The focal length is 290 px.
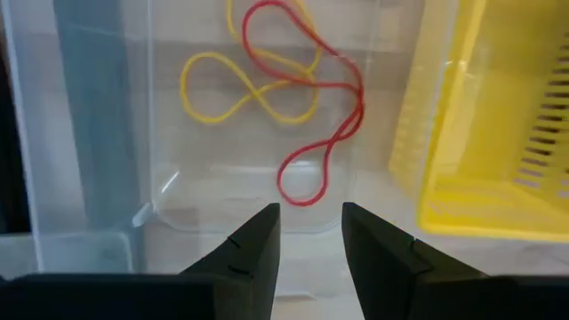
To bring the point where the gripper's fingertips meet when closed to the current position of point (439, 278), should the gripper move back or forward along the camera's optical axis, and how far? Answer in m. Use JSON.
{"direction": "back", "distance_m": 0.055}

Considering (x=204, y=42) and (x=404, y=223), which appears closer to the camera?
(x=204, y=42)

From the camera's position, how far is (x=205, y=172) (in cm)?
16.4

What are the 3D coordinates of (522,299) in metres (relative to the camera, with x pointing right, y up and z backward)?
(0.029, -0.017, -0.036)

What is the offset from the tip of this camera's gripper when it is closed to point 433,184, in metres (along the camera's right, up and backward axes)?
(0.054, 0.010, -0.016)

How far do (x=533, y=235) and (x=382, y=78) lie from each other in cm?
11.0

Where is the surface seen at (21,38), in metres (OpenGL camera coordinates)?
(-0.128, 0.060, -0.137)

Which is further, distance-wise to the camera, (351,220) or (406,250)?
(351,220)

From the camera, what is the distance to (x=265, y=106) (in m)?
0.162

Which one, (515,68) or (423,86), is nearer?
(423,86)

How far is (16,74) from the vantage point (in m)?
0.141

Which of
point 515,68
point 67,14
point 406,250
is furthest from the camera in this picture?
point 515,68

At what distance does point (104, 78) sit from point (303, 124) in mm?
107

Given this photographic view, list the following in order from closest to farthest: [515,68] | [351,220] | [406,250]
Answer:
[406,250], [351,220], [515,68]

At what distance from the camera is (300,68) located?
0.523ft

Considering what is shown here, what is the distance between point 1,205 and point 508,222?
0.256m

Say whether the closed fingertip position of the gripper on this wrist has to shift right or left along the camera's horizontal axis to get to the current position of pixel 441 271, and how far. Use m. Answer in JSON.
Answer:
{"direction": "right", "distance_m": 0.021}

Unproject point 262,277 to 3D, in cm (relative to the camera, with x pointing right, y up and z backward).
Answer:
(-0.6, -2.7, -6.6)

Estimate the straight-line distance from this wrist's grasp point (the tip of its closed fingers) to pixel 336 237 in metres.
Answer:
0.086

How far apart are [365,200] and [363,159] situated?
27 millimetres

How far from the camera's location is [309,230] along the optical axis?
0.183m

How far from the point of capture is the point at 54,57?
0.141 m

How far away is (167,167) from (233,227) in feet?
0.172

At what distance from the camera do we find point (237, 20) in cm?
14.9

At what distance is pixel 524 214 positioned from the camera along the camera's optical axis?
0.156m

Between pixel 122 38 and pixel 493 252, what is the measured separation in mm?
278

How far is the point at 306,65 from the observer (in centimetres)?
15.9
